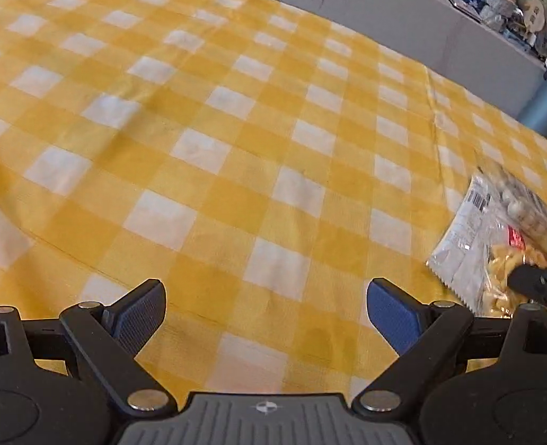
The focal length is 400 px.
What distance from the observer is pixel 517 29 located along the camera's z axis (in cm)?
132.2

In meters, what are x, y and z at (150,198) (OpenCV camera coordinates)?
(-0.062, -0.012, 0.194)

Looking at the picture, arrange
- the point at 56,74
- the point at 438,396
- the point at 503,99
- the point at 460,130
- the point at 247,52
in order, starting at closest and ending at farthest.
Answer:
the point at 438,396 < the point at 56,74 < the point at 247,52 < the point at 460,130 < the point at 503,99

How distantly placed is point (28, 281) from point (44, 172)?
64 mm

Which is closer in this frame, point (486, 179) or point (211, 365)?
point (211, 365)

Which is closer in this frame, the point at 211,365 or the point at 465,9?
the point at 211,365

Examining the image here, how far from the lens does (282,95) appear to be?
28.7 centimetres

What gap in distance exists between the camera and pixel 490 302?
0.739ft

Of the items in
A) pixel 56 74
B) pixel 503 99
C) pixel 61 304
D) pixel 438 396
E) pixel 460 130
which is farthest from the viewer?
pixel 503 99

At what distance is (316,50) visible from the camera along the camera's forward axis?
0.355m

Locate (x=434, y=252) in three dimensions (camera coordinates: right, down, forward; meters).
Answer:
(0.103, 0.020, 0.239)

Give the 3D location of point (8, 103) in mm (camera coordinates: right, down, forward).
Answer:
(-162, -70, 195)

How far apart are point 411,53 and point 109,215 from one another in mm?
1564

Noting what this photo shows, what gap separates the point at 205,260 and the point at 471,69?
162.4cm

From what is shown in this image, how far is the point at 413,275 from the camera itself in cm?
22.5

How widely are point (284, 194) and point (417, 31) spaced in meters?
1.462

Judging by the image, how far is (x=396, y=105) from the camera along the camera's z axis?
341 millimetres

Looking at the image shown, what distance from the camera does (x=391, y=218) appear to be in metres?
0.248

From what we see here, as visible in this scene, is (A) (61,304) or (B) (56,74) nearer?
(A) (61,304)

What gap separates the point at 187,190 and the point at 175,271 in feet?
0.161

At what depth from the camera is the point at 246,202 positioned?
0.699 feet

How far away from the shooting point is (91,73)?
9.19 inches

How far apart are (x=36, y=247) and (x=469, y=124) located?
402mm
